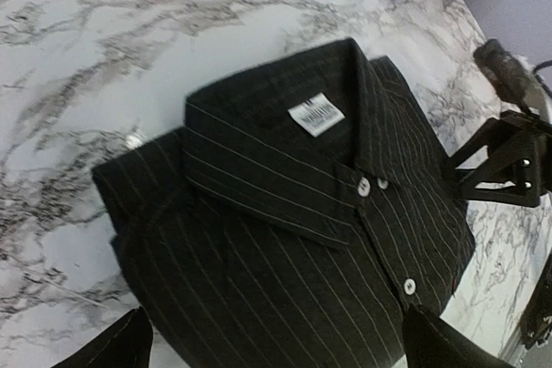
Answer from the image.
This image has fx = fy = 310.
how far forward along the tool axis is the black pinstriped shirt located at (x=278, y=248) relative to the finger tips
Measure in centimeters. 7
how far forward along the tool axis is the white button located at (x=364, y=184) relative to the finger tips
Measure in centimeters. 10
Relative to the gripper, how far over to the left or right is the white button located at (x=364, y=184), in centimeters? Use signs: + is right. +5
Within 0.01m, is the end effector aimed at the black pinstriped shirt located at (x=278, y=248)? no
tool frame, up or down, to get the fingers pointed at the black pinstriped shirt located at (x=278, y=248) down
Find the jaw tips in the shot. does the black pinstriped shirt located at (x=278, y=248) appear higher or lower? higher
